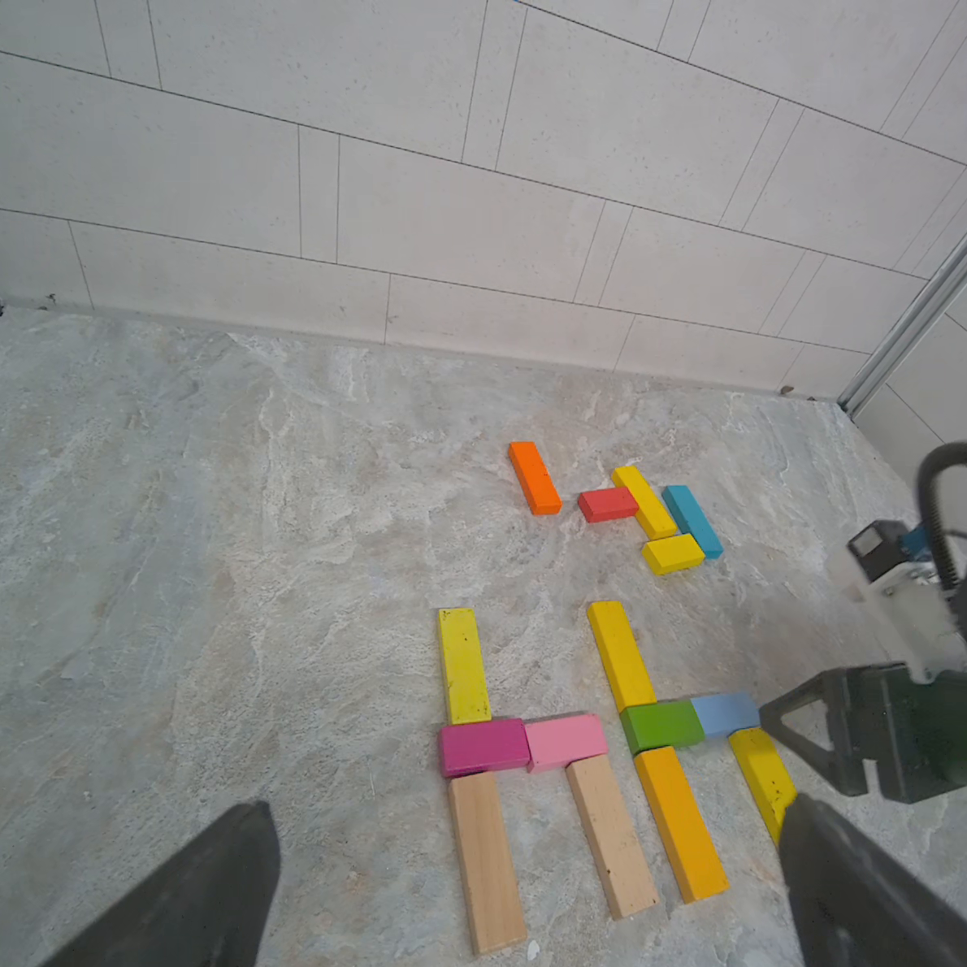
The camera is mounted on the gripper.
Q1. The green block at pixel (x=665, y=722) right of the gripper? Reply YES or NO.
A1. YES

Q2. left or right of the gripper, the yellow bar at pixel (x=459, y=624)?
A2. Left, as far as I can tell.

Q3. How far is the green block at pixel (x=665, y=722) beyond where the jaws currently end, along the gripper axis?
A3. Approx. 24.2 cm.

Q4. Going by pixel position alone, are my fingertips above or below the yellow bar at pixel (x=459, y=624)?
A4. In the photo, the fingertips are below the yellow bar at pixel (x=459, y=624).

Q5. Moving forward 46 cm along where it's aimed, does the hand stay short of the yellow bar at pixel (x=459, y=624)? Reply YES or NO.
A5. NO

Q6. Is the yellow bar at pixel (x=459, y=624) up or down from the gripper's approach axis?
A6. Go down.

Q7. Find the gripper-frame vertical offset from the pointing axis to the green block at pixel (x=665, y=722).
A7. Go 23.7 cm down.

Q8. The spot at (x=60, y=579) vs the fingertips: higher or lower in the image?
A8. In the image, the spot at (x=60, y=579) appears higher than the fingertips.

